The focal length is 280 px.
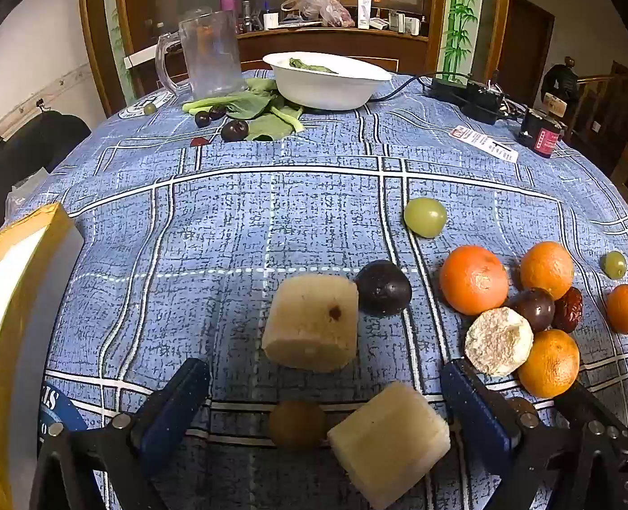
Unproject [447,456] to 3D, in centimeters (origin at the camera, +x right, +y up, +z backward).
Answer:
(5.3, -7.9, -7.9)

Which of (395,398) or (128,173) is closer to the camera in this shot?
(395,398)

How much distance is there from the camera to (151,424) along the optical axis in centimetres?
5.9

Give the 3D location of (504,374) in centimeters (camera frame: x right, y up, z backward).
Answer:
(8.1, -4.9, -8.9)

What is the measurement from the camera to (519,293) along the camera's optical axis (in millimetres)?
108

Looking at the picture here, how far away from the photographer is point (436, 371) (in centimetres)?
10.4

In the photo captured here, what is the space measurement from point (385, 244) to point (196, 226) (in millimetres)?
115

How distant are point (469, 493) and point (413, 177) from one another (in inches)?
7.08

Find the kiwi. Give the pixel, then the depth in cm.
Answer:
[296, 423], 7.9 cm

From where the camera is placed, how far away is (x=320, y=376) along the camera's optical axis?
106 mm

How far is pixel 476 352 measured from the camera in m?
0.096

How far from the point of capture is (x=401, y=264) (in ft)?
0.478

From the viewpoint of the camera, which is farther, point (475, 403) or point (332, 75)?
point (332, 75)

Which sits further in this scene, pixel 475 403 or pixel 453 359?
pixel 453 359

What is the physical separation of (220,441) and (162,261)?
0.351 ft

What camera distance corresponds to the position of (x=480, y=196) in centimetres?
16.8

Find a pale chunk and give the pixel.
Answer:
(389, 445)

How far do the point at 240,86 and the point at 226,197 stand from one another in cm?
27.5

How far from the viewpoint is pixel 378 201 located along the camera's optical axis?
17.2 centimetres
